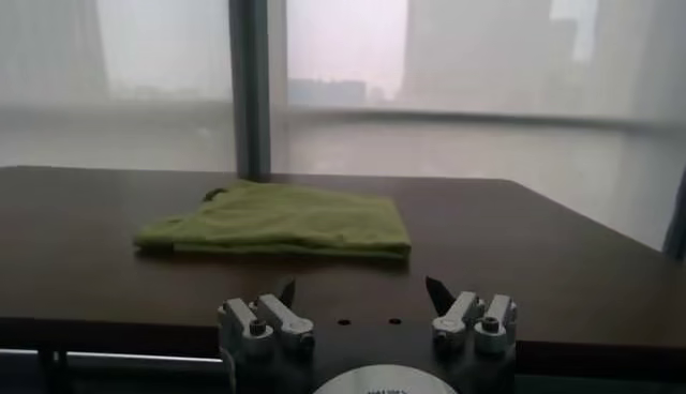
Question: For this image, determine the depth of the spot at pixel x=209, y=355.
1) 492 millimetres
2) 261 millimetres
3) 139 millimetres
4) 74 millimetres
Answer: 2)

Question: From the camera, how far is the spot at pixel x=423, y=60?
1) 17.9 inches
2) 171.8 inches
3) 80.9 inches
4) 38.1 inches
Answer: 4)

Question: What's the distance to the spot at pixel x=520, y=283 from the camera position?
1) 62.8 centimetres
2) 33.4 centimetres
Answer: 2)

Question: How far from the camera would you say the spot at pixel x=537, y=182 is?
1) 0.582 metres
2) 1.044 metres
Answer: 2)

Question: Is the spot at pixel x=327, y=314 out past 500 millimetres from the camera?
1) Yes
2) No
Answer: 2)

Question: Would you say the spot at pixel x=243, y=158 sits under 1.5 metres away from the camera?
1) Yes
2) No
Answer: 1)

